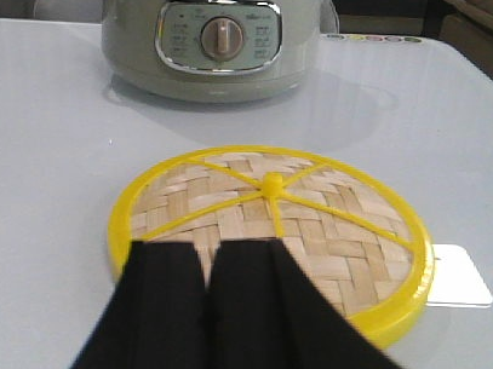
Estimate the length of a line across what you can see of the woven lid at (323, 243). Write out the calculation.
Real size ≈ 21.5 cm
Edge pixels: (128, 187), (431, 274)
Size in the image = √((431 − 128)² + (274 − 187)²) = 315 px
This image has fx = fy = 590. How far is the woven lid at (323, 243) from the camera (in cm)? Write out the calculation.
Depth = focal length × real size / size in the image = 590 × 21.5 / 315 = 40.3 cm
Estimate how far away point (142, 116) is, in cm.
60.5
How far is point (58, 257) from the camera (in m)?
0.402
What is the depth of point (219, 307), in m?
0.093
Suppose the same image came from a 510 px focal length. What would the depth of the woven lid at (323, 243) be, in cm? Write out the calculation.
Depth = focal length × real size / size in the image = 510 × 21.5 / 315 = 34.8 cm
